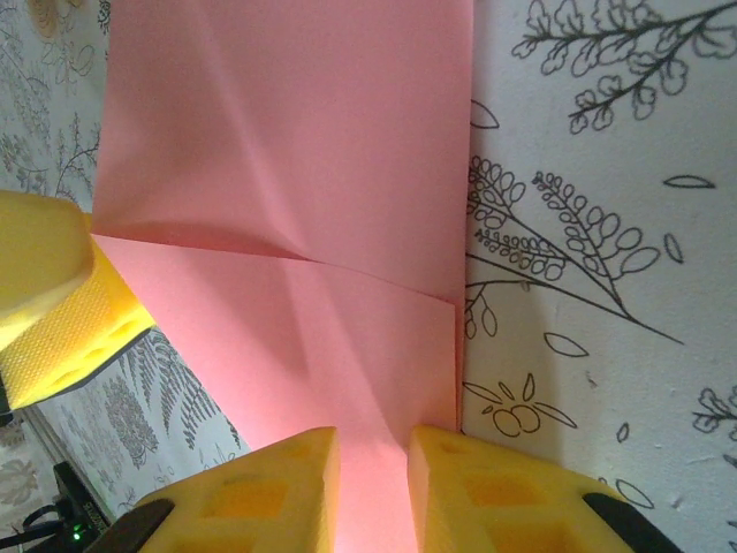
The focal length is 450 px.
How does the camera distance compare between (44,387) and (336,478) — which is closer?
(336,478)

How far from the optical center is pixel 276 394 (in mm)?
110

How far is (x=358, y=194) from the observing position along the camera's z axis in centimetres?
8.3

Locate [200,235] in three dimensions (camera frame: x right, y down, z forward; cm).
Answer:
(-4.1, -1.0, 10.8)

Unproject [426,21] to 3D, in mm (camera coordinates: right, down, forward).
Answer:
(8, -39, 69)

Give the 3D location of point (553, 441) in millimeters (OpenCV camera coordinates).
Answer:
(29, 27, 72)

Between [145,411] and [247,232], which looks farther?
[145,411]

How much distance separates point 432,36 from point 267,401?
8.9 cm

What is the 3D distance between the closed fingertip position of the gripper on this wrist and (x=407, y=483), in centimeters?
1.0

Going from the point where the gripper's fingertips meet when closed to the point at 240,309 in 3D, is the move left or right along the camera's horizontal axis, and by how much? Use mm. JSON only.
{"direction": "left", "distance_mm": 33}

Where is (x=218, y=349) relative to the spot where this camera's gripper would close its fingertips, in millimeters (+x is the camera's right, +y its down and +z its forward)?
(-40, -17, 22)

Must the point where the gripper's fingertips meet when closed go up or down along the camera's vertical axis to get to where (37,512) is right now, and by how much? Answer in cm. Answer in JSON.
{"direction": "down", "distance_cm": 18.0}

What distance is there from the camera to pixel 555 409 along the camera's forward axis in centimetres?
7.1

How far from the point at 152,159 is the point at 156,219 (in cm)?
1.5

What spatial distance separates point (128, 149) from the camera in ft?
0.380

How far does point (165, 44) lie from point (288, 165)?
49mm

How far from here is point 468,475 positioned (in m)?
0.070

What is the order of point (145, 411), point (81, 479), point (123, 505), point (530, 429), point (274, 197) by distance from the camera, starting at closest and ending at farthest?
point (530, 429), point (274, 197), point (145, 411), point (123, 505), point (81, 479)

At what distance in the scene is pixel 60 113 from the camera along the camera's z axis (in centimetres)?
19.8

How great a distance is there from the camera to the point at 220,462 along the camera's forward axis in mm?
167

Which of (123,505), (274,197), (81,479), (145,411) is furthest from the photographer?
(81,479)

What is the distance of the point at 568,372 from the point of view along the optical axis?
2.68 inches

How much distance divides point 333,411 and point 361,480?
18 millimetres

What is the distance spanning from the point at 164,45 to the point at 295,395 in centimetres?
9.0

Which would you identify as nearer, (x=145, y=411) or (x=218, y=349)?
(x=218, y=349)

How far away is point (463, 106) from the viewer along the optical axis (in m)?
0.069

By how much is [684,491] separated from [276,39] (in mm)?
100
